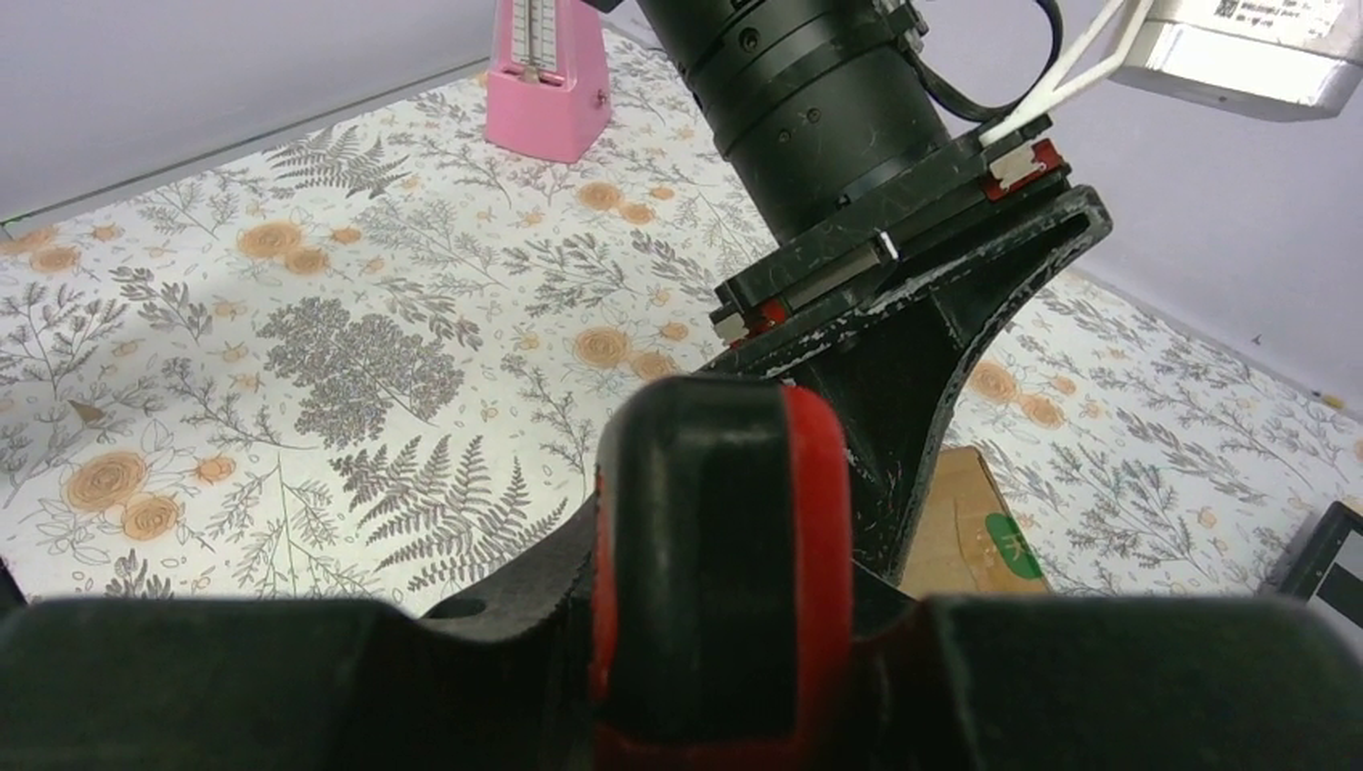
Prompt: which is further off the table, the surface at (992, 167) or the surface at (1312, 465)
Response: The surface at (992, 167) is higher.

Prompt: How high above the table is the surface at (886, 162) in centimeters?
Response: It's 27.5cm up.

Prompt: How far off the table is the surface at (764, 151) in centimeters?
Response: It's 26.7cm up.

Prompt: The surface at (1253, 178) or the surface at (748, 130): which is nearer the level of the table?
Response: It's the surface at (1253, 178).

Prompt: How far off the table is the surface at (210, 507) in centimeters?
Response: Its height is 0.0cm.

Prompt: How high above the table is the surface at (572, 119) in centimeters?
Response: It's 3.9cm up.

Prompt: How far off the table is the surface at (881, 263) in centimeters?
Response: Its height is 26.1cm.

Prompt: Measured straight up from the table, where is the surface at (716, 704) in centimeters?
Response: Its height is 30.6cm.

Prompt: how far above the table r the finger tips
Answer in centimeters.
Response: The drop is 24.2cm.

